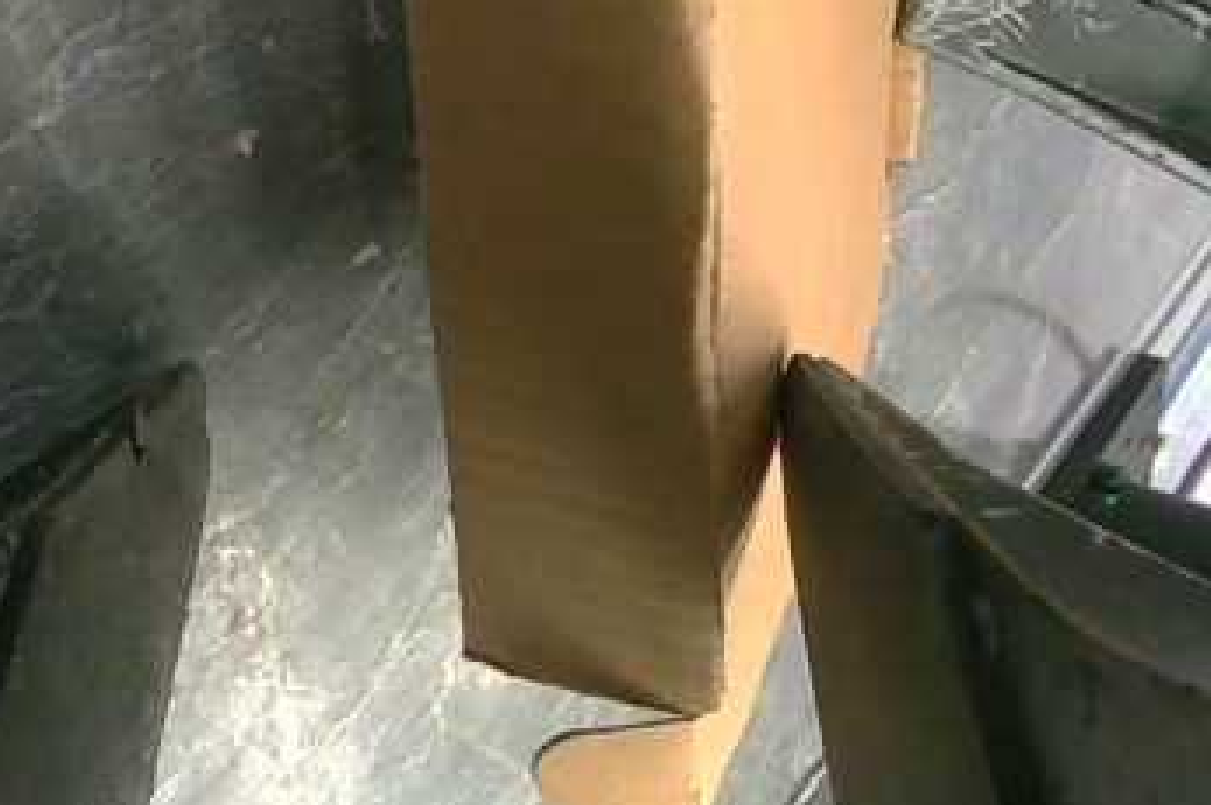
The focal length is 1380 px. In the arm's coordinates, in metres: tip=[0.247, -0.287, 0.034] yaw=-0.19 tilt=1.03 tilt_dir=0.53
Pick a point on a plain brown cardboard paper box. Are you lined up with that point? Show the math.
Plain brown cardboard paper box: pixel (652, 1)
Spot straight below the gripper: (304, 340)
Offset right in the image ≈ -0.017 m, ignoring height (the point only appears right of the landing spot because of the viewpoint)
Offset up in the image ≈ 0.047 m
Image right, in the arm's axes = (cos(yaw), sin(yaw)) = (cos(-0.19), sin(-0.19)) = (0.982, -0.189)
Image up, in the arm's axes = (-sin(yaw), cos(yaw)) = (0.189, 0.982)
Move = offset right × image right + offset up × image up = -0.017 × (0.982, -0.189) + 0.047 × (0.189, 0.982) = (-0.008, 0.049) m
Target = tip + move = (0.247, -0.287) + (-0.008, 0.049) = (0.239, -0.238) m
Distance to move = √((-0.008)² + 0.049²) = 0.050 m
Lined up (within 0.02 m)? 0.050 ≥ 0.02, so no
